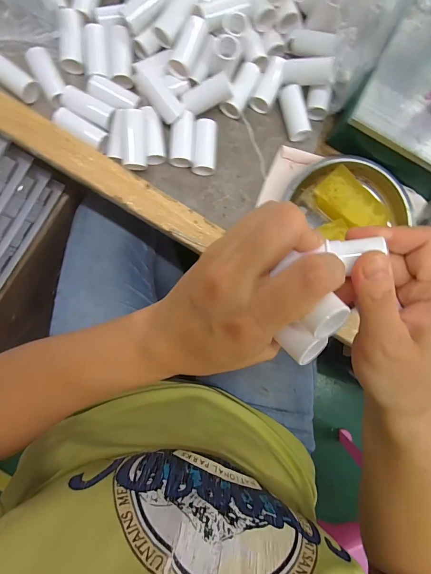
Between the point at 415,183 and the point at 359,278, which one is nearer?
the point at 359,278

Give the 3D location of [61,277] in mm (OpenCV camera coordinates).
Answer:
(-223, -13, 458)

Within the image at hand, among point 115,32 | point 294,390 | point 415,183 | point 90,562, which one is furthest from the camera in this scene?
point 294,390

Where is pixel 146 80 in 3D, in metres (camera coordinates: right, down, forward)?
(-0.060, -0.179, 0.273)

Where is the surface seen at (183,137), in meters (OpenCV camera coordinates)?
(-0.029, -0.139, 0.293)

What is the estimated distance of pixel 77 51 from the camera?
285 mm

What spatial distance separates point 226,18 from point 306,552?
0.417 m

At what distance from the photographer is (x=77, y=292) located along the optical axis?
43.3 centimetres

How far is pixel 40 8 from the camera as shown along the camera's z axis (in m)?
0.283

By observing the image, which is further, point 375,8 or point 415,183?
point 415,183

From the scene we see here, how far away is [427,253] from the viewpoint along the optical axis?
17.9 centimetres

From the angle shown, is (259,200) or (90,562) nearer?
(90,562)

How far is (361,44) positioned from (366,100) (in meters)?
0.047

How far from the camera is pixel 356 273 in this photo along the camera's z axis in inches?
6.81

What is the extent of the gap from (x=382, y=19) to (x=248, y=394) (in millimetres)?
398

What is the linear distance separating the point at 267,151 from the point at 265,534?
32.1 centimetres

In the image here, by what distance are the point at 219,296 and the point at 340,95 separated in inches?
10.38

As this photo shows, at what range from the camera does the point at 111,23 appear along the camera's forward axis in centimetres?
28.3

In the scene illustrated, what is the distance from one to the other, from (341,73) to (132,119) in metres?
0.194

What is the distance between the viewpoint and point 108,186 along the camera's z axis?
275 mm

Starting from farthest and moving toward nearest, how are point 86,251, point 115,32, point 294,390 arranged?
point 86,251
point 294,390
point 115,32

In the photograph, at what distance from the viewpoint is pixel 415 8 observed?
0.928 feet

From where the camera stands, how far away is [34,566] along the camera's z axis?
6.41 inches
